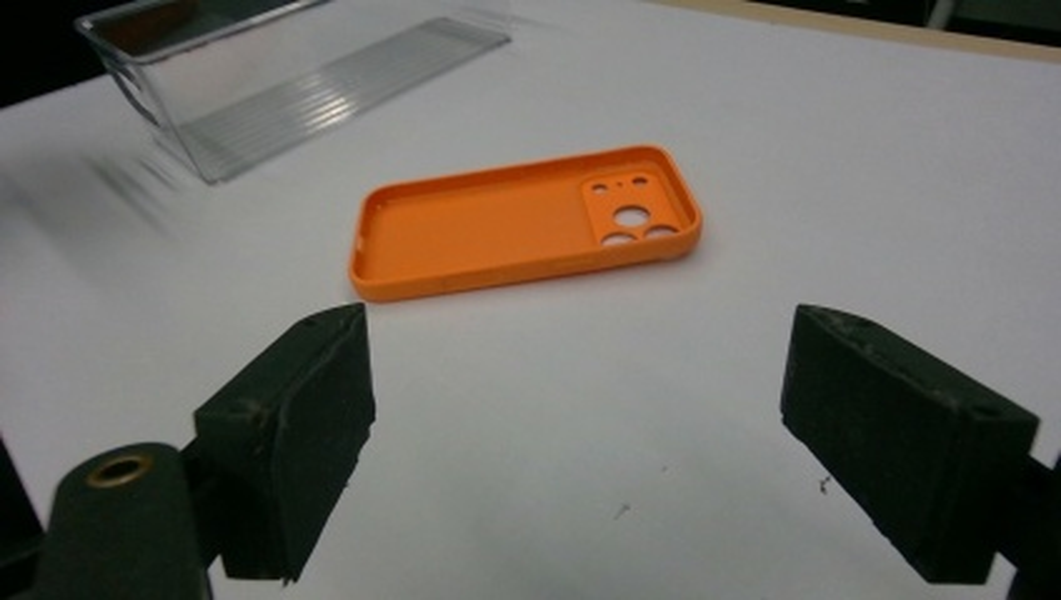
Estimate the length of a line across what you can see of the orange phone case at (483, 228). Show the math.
Actual size ≈ 15.7 cm
Edge pixels: (354, 249), (691, 196)
Size in pixels = √((691 − 354)² + (249 − 196)²) = 341 px
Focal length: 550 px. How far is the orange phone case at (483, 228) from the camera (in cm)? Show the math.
Distance from the camera = focal length × actual size / size in pixels = 550 × 15.7 / 341 = 25.3 cm
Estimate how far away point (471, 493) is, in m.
0.170
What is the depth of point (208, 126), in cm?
29.8
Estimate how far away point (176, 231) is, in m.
0.283
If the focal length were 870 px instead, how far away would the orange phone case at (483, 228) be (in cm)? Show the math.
Distance from the camera = focal length × actual size / size in pixels = 870 × 15.7 / 341 = 40.1 cm
